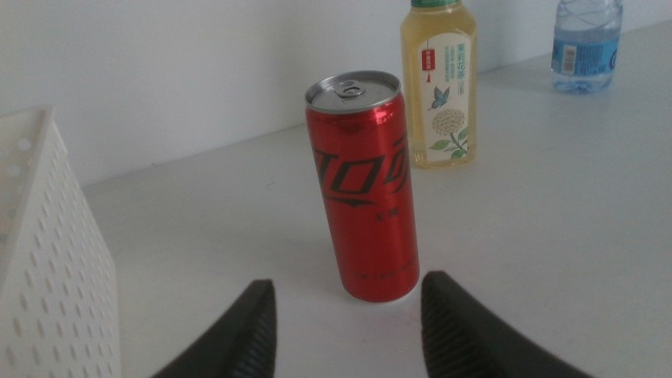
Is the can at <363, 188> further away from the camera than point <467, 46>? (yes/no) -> no
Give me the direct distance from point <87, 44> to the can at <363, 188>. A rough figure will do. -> 15 in
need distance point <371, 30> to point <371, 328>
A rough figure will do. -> 15 in
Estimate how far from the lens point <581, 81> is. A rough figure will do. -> 21 in
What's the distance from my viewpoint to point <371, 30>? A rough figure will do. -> 22 in
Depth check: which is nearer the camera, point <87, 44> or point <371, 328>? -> point <371, 328>
